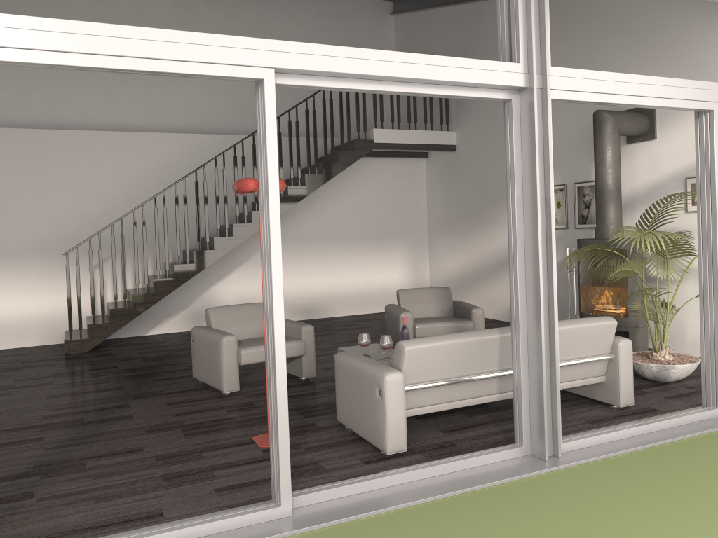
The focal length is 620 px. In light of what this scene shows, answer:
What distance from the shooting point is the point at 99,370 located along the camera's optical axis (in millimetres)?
6781

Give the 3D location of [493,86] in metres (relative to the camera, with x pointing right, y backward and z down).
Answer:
(0.78, -3.59, -0.92)

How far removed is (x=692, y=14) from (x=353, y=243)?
5.98 m

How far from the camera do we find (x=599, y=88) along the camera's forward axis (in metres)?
3.87

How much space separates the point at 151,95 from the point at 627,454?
29.3 ft

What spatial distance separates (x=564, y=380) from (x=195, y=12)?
8.77 m

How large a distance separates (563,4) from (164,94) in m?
6.29

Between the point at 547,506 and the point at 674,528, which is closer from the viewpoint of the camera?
the point at 674,528

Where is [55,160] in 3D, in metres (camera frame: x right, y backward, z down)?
(-4.25, -8.68, -1.19)

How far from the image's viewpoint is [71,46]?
2642 millimetres

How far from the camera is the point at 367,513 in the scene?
3065mm

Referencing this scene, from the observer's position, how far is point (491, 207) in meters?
9.41

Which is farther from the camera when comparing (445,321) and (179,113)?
(179,113)

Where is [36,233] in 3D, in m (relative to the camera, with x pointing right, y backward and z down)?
(-4.46, -8.59, -0.16)

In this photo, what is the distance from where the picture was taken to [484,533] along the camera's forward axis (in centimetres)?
286

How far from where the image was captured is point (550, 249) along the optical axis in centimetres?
368

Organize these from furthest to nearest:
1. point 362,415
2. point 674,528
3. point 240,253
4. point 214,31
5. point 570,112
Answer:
1. point 214,31
2. point 240,253
3. point 570,112
4. point 362,415
5. point 674,528

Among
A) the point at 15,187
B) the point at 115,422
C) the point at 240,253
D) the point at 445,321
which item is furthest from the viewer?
the point at 240,253

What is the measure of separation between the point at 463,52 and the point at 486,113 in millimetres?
1197

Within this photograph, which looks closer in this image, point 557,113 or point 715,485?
point 715,485

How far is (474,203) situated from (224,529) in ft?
24.9

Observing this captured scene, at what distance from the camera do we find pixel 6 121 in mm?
9308

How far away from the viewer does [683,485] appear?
330 centimetres
